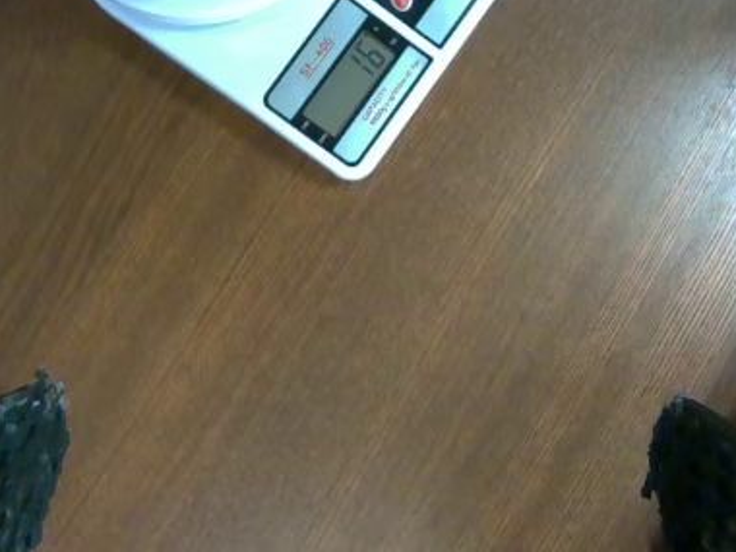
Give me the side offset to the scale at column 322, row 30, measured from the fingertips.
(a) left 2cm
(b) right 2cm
(a) left 2cm
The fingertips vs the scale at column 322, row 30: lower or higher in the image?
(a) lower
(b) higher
(a) lower
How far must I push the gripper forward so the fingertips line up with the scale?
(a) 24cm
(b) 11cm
(a) 24cm
